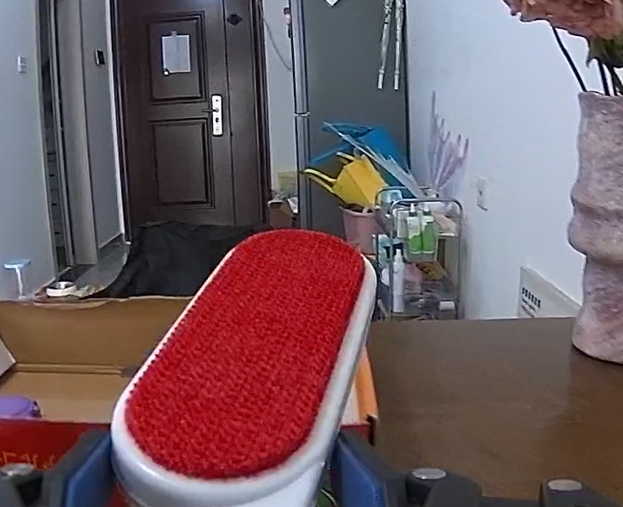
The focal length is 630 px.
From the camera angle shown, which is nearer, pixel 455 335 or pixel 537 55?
pixel 455 335

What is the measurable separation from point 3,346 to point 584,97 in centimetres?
56.4

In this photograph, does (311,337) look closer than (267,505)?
No

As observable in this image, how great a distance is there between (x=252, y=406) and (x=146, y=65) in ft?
15.723

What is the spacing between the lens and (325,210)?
121.02 inches

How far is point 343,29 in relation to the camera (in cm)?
291.4

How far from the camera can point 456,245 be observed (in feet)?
6.930

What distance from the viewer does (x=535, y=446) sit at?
1.280ft

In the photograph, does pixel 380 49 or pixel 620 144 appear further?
pixel 380 49

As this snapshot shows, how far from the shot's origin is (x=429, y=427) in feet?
1.395

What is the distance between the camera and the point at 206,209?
4780mm

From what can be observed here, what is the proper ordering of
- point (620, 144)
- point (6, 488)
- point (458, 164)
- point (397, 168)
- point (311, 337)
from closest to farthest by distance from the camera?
1. point (6, 488)
2. point (311, 337)
3. point (620, 144)
4. point (458, 164)
5. point (397, 168)

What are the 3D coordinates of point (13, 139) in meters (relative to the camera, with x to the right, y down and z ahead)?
(-1.498, -0.604, 2.904)

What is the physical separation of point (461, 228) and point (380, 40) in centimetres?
126.3

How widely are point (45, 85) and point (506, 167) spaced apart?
2.915 meters

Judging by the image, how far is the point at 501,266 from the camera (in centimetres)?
172.0

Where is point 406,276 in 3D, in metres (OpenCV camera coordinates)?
(0.317, 0.075, 2.085)

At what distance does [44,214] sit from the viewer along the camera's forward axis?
3313 millimetres

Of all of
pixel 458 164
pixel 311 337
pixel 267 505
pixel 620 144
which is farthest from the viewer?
pixel 458 164

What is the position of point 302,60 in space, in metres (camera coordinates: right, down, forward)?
(-0.026, -0.935, 2.947)

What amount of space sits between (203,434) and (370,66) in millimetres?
3008

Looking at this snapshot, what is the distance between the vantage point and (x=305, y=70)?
296.1 cm

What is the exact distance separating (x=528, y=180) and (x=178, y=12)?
3.704 meters
